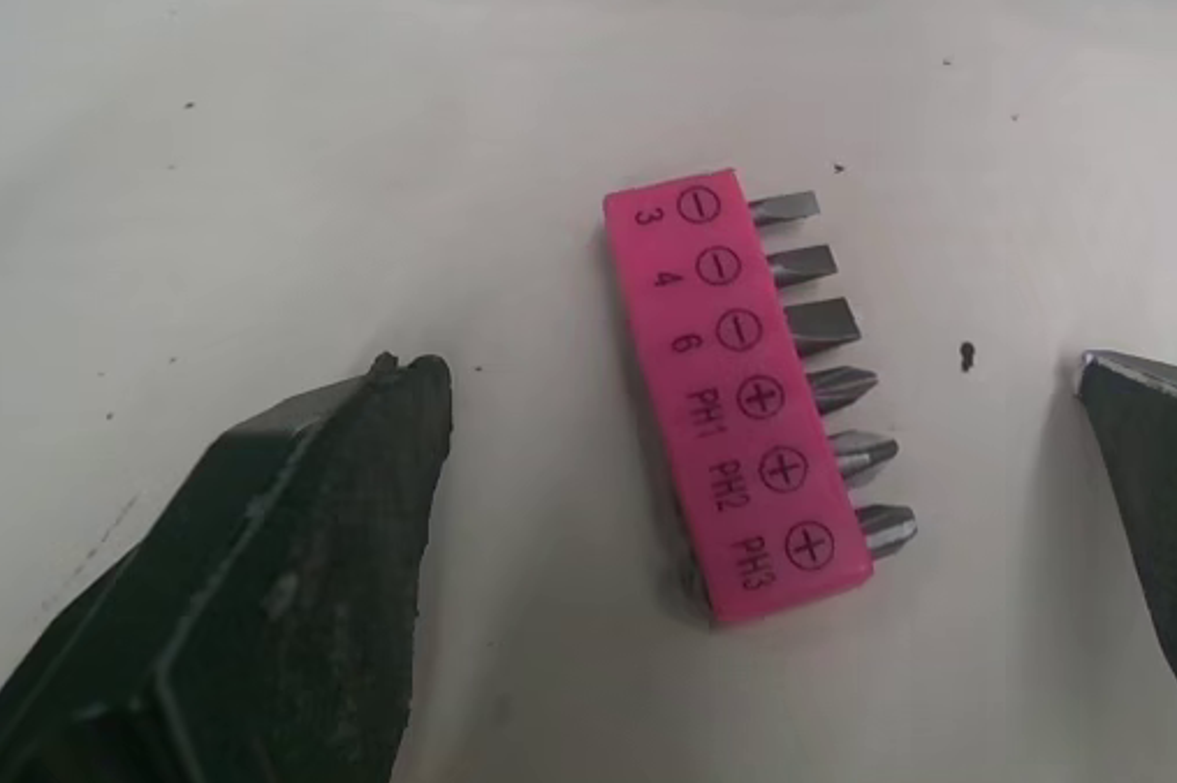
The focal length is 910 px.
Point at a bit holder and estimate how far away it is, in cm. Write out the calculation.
Position in the image: (721, 408)
Edge pixels: (670, 180), (798, 606)
Span in the image = √((798 - 670)² + (606 - 180)²) = 445 px
True span ≈ 4.6 cm
Depth = focal length × true span / span in the image = 910 × 4.6 / 445 = 9.4 cm
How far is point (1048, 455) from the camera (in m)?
0.100
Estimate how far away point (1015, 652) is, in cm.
9.2
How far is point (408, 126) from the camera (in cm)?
11.5
